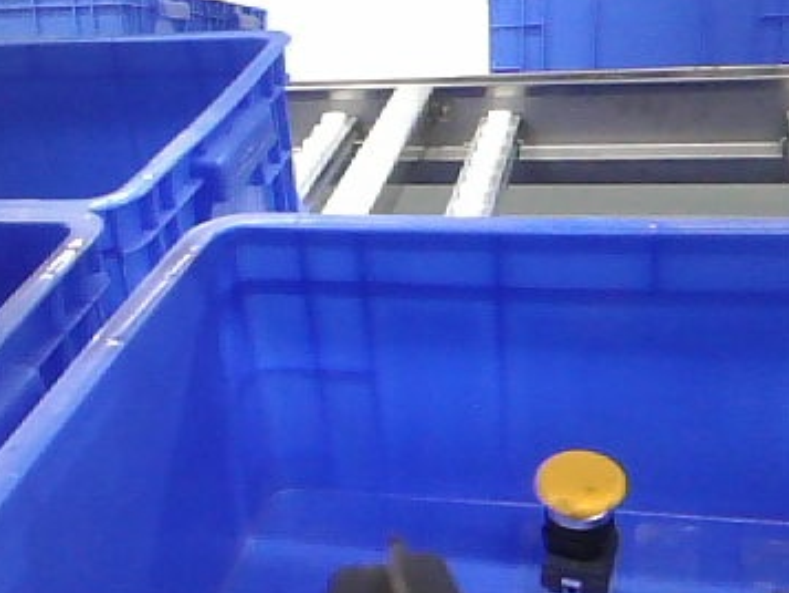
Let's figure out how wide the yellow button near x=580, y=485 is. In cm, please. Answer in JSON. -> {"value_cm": 3.8}
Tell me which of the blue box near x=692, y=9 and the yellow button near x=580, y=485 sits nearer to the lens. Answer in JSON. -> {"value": "yellow button"}
